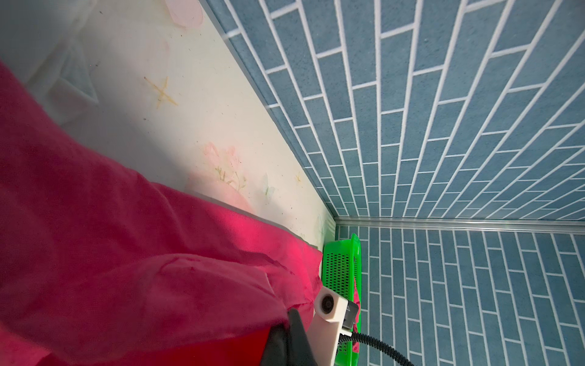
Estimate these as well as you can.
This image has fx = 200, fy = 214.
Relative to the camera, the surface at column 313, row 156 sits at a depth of 51.0 centimetres.
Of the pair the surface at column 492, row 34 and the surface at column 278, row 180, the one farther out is the surface at column 278, row 180.
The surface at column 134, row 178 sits 14.6 centimetres from the camera.
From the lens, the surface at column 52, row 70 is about 12.0 centimetres away.
